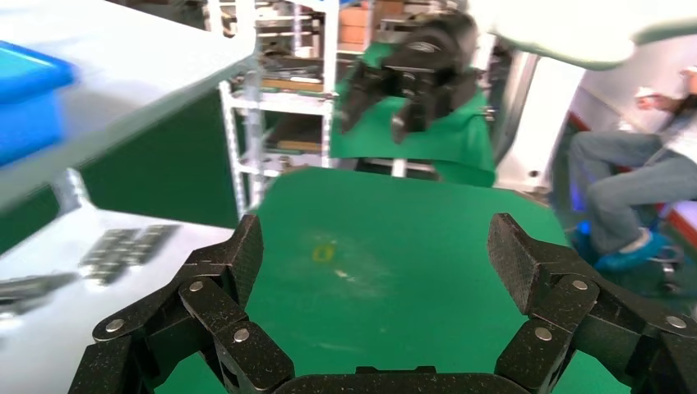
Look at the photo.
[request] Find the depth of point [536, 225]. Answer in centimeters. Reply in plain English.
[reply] 70.0 cm, roughly.
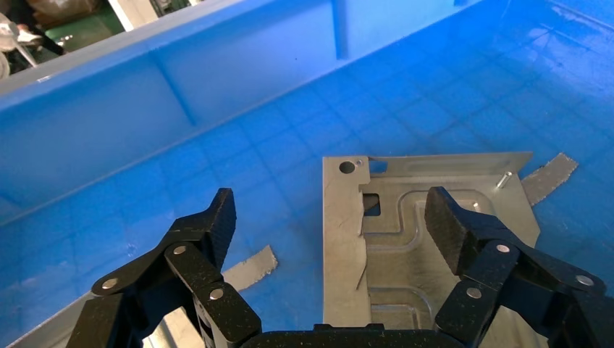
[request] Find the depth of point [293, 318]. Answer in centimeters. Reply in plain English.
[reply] 21.6 cm, roughly.
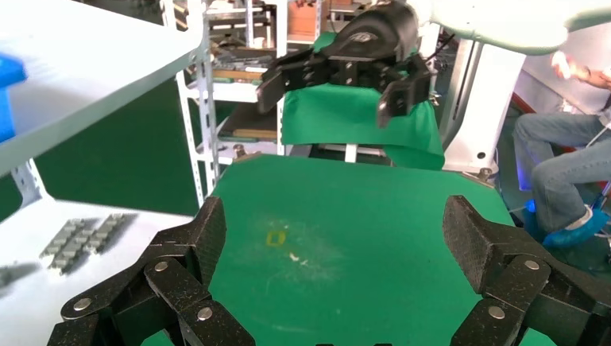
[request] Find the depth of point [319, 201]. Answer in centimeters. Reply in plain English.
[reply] 67.0 cm, roughly.
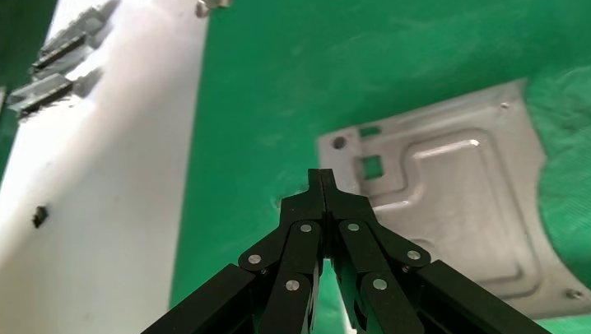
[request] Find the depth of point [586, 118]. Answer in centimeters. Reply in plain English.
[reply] 19.8 cm, roughly.
